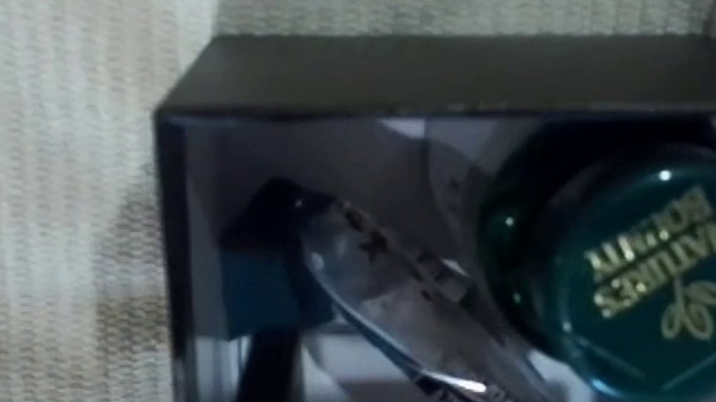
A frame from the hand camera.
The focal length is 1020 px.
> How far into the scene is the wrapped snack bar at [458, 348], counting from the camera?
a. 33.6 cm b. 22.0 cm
b.
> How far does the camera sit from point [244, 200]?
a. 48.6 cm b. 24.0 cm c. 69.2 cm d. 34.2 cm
b.
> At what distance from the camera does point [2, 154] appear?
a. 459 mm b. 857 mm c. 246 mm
c.
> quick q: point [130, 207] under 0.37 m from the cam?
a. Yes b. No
a.
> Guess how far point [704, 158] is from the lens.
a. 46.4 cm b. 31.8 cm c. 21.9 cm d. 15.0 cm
d.
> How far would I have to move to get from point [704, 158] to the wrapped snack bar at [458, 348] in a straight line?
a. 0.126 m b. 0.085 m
b.
